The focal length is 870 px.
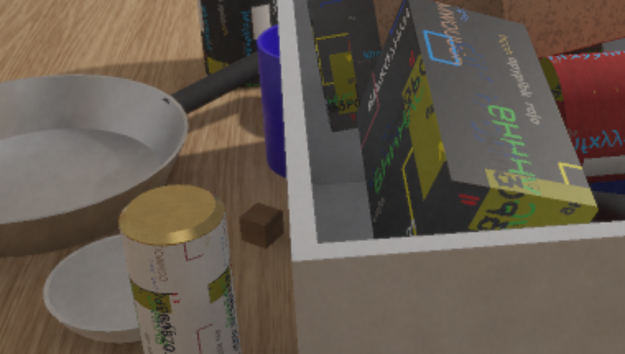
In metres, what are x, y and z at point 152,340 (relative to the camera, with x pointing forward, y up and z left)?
(0.480, -0.087, 0.085)

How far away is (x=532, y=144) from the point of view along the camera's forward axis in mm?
330

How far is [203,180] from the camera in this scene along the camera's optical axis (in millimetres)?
741

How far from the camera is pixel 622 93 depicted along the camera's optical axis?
38.7cm

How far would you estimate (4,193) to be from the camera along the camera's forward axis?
0.729 meters

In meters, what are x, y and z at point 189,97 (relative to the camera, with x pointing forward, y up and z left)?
(0.778, 0.069, 0.105)

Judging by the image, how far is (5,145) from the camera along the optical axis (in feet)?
2.614

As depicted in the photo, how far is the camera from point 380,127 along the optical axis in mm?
389

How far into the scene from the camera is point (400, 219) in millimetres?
342

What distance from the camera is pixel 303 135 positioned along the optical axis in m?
0.343

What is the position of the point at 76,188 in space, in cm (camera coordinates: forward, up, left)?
(73.1, -0.9, 18.8)

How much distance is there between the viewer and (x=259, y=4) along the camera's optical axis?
2.765ft
